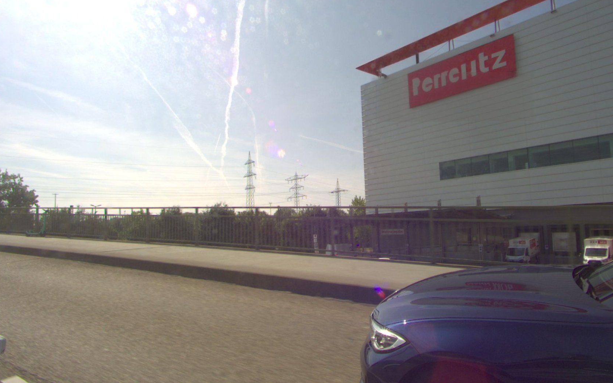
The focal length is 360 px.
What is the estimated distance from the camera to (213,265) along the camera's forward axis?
290 inches

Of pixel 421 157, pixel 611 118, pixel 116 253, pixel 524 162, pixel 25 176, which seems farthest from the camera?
pixel 25 176

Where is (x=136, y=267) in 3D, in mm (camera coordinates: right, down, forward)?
(-3814, 1648, 8277)

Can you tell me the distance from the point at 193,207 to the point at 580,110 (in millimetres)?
42607

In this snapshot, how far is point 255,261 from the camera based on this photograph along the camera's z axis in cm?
798

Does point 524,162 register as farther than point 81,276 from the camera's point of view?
Yes

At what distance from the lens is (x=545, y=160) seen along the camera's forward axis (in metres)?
39.5

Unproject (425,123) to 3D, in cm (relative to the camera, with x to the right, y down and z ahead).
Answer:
(1723, -943, 5105)

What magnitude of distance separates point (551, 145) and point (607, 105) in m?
6.02

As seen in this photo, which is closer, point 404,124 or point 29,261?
point 29,261

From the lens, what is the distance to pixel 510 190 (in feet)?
138

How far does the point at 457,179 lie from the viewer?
47.0 meters

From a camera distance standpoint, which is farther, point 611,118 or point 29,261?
point 611,118

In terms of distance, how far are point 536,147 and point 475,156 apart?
6987mm

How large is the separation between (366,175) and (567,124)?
2812 cm

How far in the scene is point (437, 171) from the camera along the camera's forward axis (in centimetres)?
4917

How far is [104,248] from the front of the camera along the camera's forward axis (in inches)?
412

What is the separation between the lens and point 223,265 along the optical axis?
7291 mm

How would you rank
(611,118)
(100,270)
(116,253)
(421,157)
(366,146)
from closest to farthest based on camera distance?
(100,270)
(116,253)
(611,118)
(421,157)
(366,146)

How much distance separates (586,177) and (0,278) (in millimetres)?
46110

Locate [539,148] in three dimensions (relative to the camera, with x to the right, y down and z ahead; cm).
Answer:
(2680, -476, 4009)

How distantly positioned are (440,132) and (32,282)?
49.4 metres

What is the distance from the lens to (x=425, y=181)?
5051 cm
